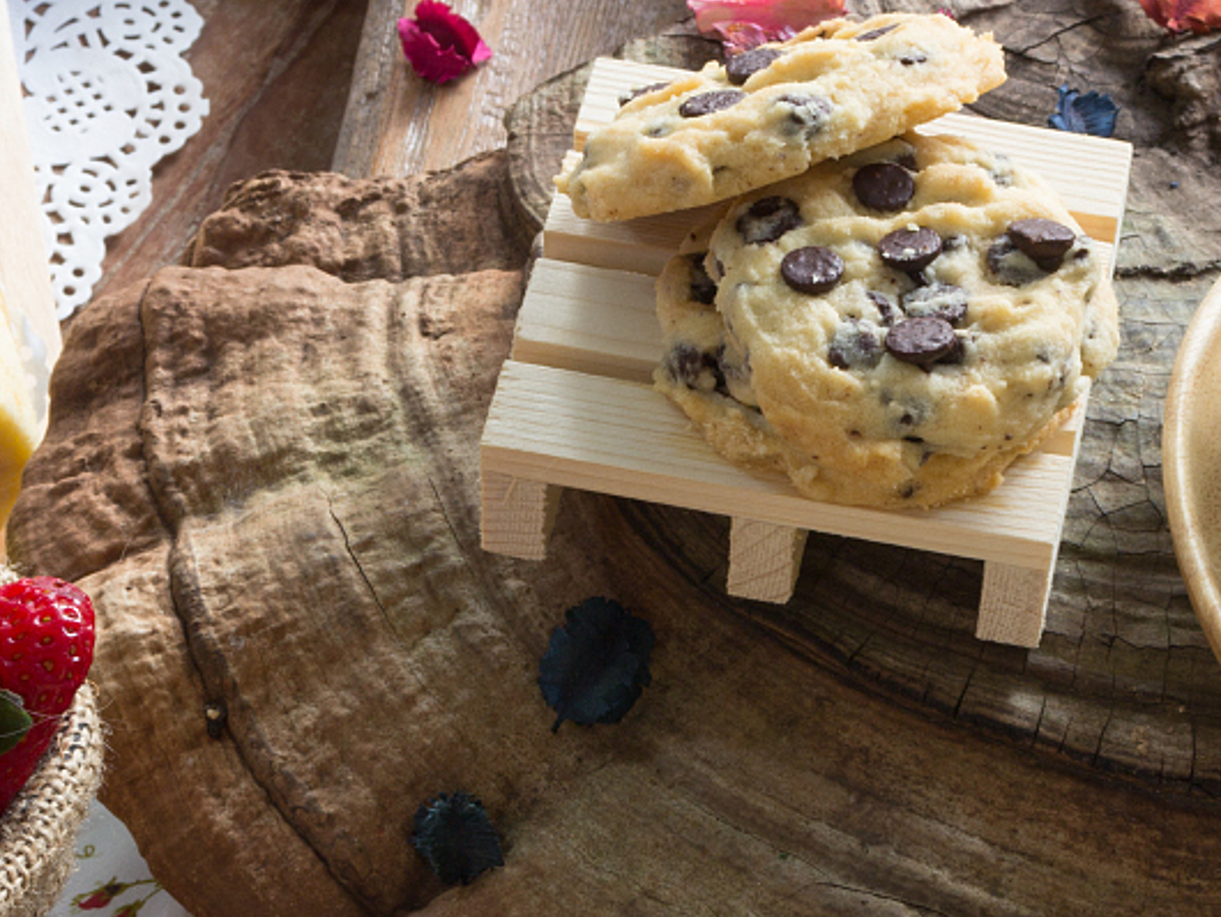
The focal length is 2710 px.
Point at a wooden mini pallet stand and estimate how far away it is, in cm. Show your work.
Location: (666, 459)
Edge pixels: (501, 376), (1081, 425)
Size in pixels = sqrt((1081 - 501)^2 + (425 - 376)^2) = 582 px
Actual size: about 8.7 cm
Depth = focal length * actual size / size in pixels = 2710 * 8.7 / 582 = 40.5 cm
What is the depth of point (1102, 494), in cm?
44.3
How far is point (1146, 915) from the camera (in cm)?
41.0
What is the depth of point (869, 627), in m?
0.432
